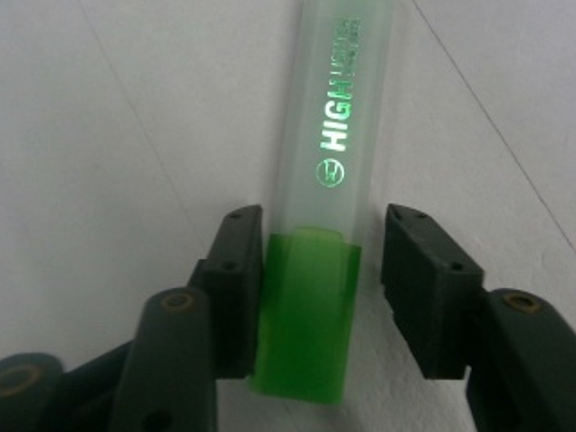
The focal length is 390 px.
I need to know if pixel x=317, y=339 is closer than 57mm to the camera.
no
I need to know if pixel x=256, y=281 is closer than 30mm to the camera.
no
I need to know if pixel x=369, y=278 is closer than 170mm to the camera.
yes
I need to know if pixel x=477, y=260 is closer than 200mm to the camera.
yes
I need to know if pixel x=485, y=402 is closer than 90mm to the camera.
yes
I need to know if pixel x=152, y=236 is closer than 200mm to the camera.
yes
